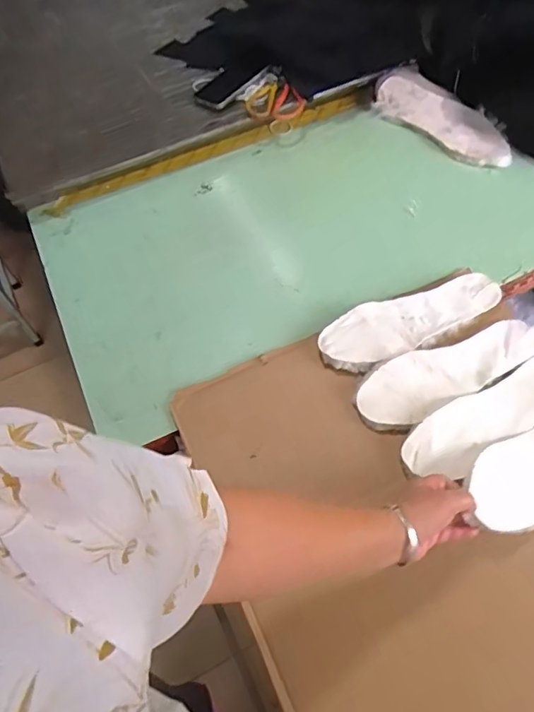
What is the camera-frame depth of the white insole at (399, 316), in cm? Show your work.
Edge pixels: (321, 357), (498, 284)
True size across the line of sight: about 26.8 cm
Size in pixels = sqrt((498 - 321)^2 + (357 - 284)^2) = 191 px
Focal length: about 520 px
Depth = focal length * true size / size in pixels = 520 * 26.8 / 191 = 73.0 cm
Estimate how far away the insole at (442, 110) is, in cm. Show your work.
Edge pixels: (377, 80), (512, 155)
True size across the line of sight: about 28.2 cm
Size in pixels = sqrt((512 - 377)^2 + (155 - 80)^2) = 154 px
Depth = focal length * true size / size in pixels = 520 * 28.2 / 154 = 95.2 cm
